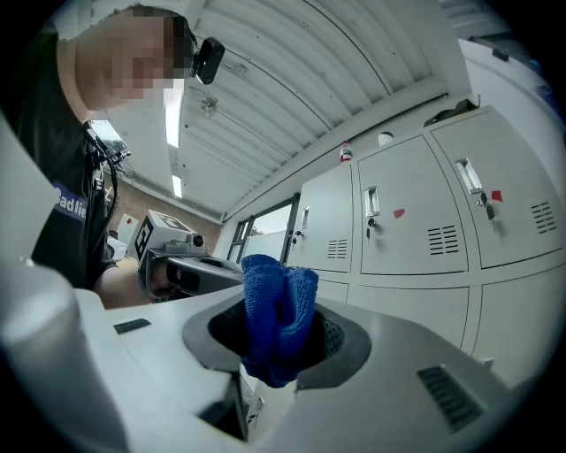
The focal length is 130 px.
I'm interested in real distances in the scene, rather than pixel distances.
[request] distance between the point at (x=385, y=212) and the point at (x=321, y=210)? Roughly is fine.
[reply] Measured in 3D, the distance from the point at (x=385, y=212) to the point at (x=321, y=210) is 252 mm.
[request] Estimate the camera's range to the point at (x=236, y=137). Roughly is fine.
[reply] The point at (x=236, y=137) lies at roughly 1611 mm from the camera.
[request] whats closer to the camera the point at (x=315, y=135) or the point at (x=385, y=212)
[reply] Between the point at (x=385, y=212) and the point at (x=315, y=135), the nearer to the camera turns out to be the point at (x=385, y=212).
